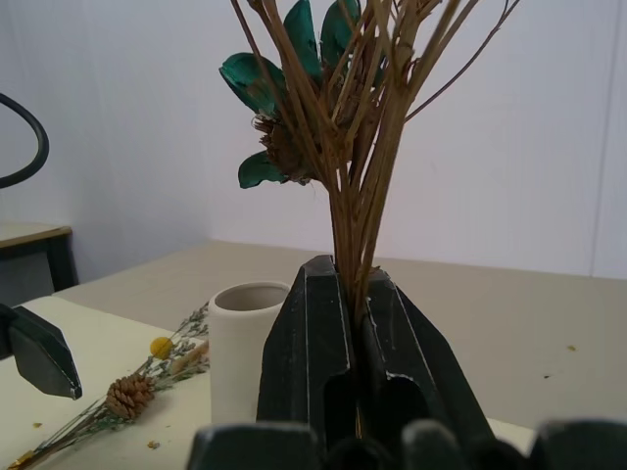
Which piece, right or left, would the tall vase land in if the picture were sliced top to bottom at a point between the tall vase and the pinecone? right
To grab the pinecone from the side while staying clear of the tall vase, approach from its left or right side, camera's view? left
